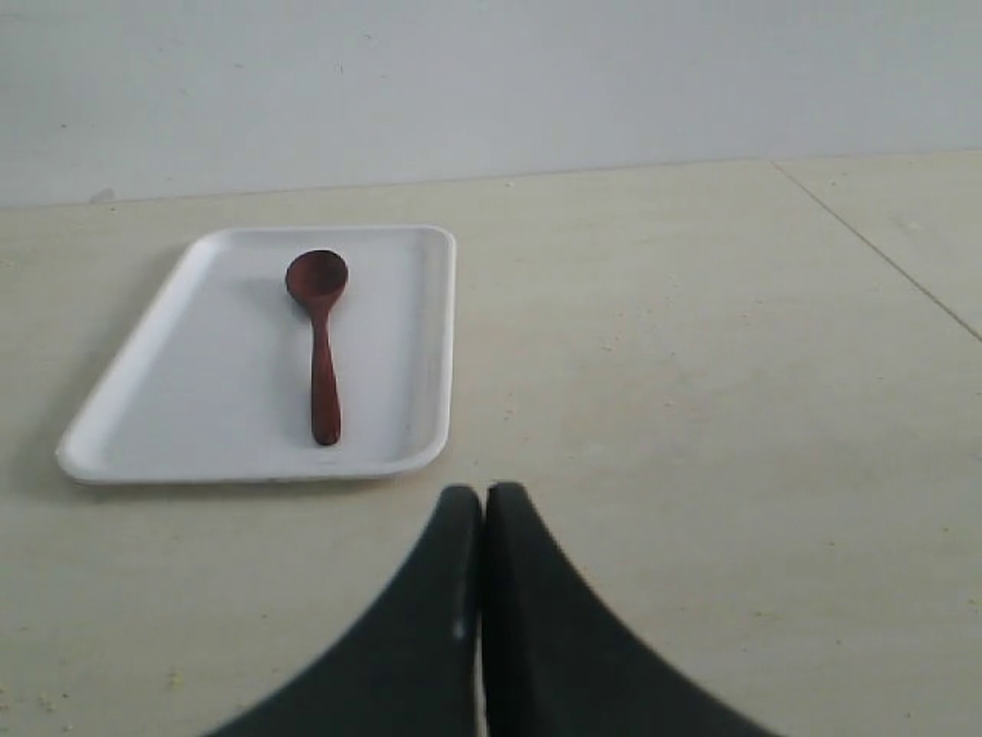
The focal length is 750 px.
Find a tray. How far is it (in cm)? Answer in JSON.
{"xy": [200, 398], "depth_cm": 42.7}
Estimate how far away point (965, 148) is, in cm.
72.9
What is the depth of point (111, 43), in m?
0.577
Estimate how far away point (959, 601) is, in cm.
31.4
